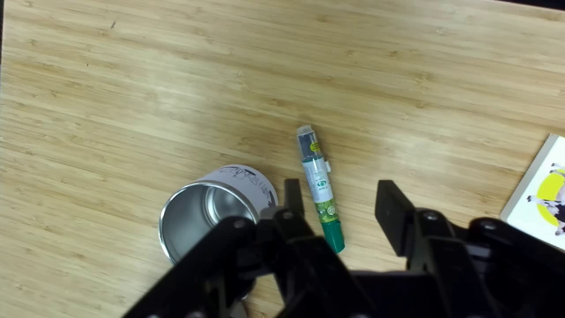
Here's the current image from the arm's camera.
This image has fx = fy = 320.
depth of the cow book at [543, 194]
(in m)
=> 0.286 m
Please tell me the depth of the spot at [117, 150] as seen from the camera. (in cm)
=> 36.5 cm
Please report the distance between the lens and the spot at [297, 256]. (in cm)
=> 9.4 cm
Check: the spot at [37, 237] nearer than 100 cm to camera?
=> yep
